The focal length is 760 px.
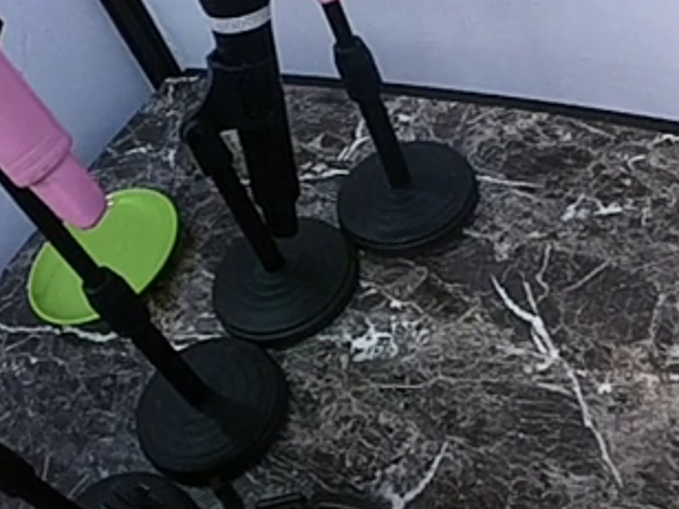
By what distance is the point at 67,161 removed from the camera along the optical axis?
303 millimetres

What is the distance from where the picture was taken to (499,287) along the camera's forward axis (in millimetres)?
499

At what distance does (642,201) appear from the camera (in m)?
0.505

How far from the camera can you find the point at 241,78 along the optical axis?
0.422m

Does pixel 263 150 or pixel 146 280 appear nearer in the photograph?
pixel 263 150

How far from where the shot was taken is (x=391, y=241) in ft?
1.752

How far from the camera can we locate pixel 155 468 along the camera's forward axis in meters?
0.483

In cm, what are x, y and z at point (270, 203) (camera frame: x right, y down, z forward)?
(-4.5, -3.3, 49.4)

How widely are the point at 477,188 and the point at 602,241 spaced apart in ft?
0.338

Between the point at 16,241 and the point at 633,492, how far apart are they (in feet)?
2.044

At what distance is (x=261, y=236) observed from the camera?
20.31 inches

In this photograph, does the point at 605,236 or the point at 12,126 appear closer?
the point at 12,126

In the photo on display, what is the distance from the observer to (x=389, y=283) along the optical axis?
0.530 m

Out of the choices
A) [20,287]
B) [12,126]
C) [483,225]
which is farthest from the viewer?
[20,287]

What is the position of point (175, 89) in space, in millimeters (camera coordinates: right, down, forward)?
(-178, -182, 802)

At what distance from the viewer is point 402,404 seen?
1.522ft

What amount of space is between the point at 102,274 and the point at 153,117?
0.416 m

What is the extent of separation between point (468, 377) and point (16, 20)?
0.576 m

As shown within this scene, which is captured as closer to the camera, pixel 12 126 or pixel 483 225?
pixel 12 126

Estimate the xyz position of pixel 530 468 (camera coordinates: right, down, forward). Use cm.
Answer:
(11.0, 12.0, 41.0)

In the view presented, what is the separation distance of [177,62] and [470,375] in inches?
22.45

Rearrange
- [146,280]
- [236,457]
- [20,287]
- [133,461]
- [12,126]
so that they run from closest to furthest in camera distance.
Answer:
[12,126] → [236,457] → [133,461] → [146,280] → [20,287]

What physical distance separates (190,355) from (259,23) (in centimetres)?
23.7
